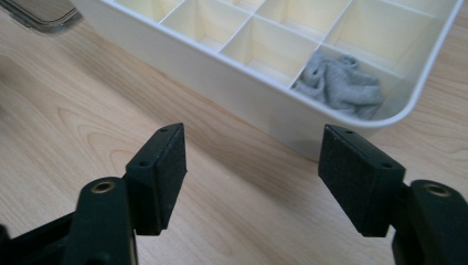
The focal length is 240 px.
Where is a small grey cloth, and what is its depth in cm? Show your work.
Position in the image: (332, 82)
Endpoints: (306, 65), (382, 101)
Apparent size = √((382 - 306)² + (101 - 65)²) = 84 px
Physical size ≈ 5.7 cm
Depth = focal length · physical size / apparent size = 240 · 5.7 / 84 = 16.3 cm
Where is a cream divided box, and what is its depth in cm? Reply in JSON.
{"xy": [233, 46], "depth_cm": 18.9}
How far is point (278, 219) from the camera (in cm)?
16.6
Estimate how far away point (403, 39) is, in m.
0.192
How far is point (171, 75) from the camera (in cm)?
21.0
